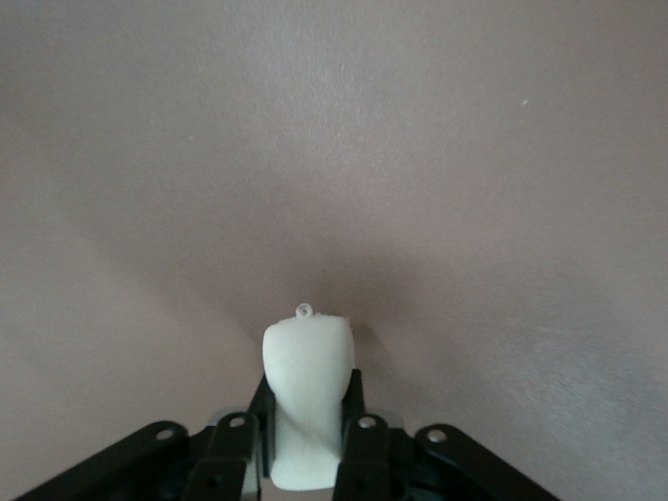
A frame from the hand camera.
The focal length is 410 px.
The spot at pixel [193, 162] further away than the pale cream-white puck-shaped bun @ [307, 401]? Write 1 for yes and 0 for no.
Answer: 1
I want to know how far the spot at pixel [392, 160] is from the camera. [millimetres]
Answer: around 165 millimetres
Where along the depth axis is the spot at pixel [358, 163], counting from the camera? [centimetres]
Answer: around 16.8 centimetres
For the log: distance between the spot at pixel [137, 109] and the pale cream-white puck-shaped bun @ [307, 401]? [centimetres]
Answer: around 14.7 centimetres
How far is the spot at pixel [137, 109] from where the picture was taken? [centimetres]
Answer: around 18.0 centimetres
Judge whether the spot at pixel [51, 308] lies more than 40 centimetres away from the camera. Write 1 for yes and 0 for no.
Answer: 0
